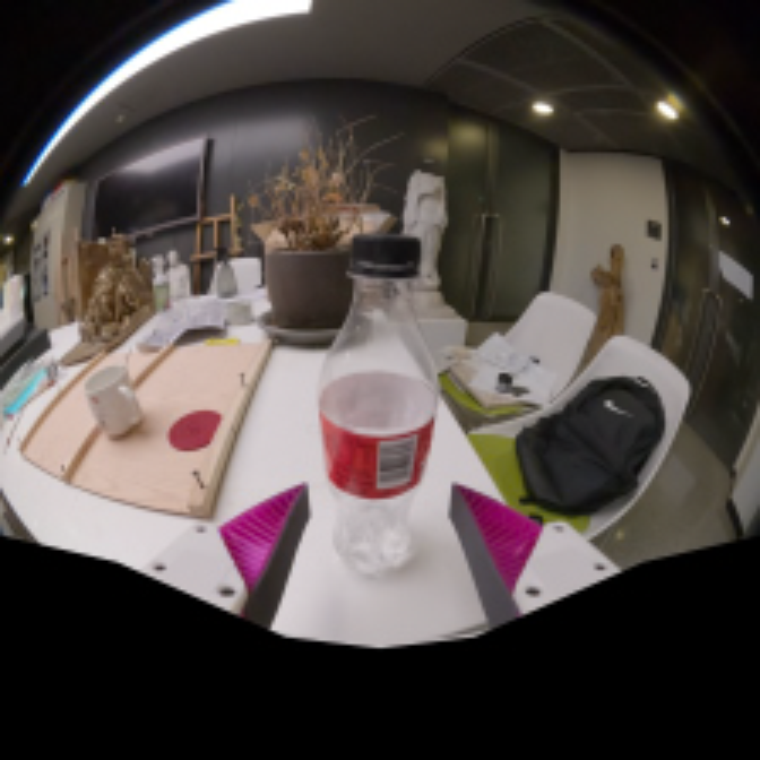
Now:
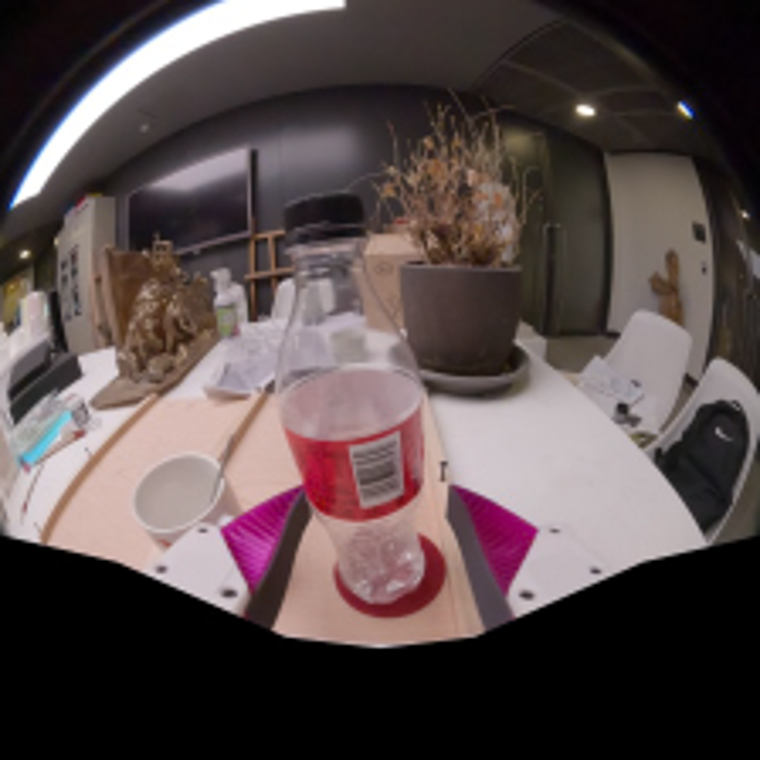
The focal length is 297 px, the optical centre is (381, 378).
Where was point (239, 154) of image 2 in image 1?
[196, 143]
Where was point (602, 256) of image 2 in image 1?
[543, 247]
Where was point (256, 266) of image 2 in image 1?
[201, 248]
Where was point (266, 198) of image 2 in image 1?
[216, 184]
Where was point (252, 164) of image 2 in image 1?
[207, 152]
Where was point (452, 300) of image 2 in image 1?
[289, 276]
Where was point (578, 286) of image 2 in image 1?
[514, 275]
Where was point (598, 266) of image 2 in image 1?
[539, 256]
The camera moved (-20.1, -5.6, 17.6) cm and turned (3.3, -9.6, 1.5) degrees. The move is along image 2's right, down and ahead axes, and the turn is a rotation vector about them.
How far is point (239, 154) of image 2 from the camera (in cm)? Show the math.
Same point in image 1: (196, 143)
Lens distortion: too large to triangulate
Estimated depth ≈ 173.4 cm
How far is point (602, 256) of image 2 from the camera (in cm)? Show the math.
Same point in image 1: (543, 247)
Lens distortion: too large to triangulate
Estimated depth ≈ 265.9 cm
